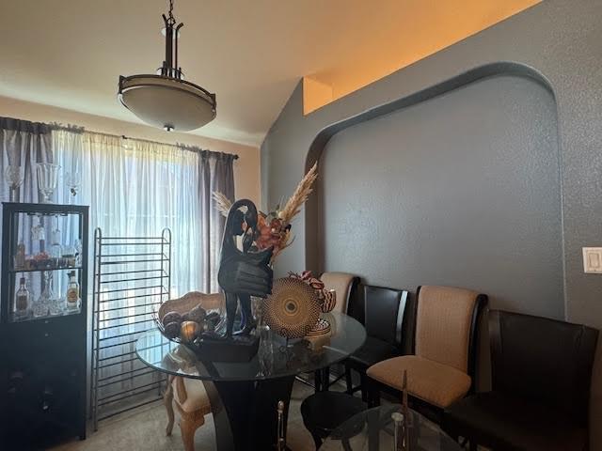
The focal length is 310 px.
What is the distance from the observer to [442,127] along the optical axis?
2.26m

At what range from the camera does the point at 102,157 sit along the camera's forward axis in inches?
107

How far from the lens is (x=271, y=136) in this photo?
357 cm

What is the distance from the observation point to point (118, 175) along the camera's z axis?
2803 millimetres

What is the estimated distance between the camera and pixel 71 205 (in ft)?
7.78

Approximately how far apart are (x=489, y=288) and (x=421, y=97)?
1421 millimetres

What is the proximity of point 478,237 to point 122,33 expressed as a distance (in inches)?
108

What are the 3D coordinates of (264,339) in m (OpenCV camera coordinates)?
(-0.20, 0.63, 1.71)

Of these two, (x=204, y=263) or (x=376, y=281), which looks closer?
(x=376, y=281)

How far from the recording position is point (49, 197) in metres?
2.44

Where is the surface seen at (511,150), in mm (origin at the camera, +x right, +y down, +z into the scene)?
(1300, -462, 1921)

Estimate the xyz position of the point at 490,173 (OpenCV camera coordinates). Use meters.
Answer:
(1.23, -0.34, 2.01)

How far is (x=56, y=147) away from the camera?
2508mm

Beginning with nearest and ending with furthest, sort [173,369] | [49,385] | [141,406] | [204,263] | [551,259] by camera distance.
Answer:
[173,369] < [551,259] < [49,385] < [141,406] < [204,263]

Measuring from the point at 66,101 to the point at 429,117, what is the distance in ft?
9.52

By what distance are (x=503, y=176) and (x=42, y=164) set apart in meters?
3.31

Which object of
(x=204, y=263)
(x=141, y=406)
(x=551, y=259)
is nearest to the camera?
(x=551, y=259)

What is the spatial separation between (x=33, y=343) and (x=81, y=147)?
5.05ft

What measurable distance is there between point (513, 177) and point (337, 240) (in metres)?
1.53

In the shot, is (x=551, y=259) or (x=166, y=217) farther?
(x=166, y=217)

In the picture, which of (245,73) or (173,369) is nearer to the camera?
(173,369)

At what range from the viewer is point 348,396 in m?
1.85

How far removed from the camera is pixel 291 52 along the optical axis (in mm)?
2551
